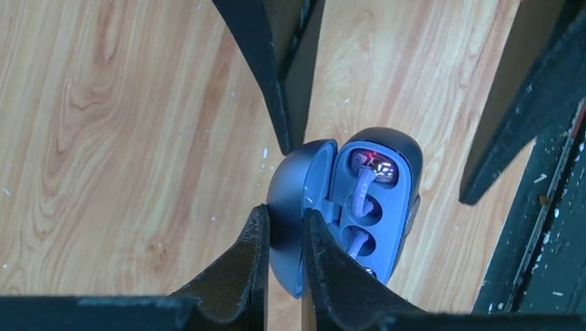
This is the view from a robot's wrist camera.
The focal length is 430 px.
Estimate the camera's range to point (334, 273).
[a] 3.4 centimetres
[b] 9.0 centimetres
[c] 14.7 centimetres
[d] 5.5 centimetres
[b] 9.0 centimetres
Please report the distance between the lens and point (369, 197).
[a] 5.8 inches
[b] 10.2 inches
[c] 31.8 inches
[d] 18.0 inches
[a] 5.8 inches
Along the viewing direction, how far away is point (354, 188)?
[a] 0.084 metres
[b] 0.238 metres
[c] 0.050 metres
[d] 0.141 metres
[d] 0.141 metres
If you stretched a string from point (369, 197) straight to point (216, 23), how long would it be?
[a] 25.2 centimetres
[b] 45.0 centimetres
[a] 25.2 centimetres
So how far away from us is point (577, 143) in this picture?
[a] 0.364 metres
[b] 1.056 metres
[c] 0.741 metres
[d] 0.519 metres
[a] 0.364 metres
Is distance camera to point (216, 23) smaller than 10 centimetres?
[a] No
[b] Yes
[a] No
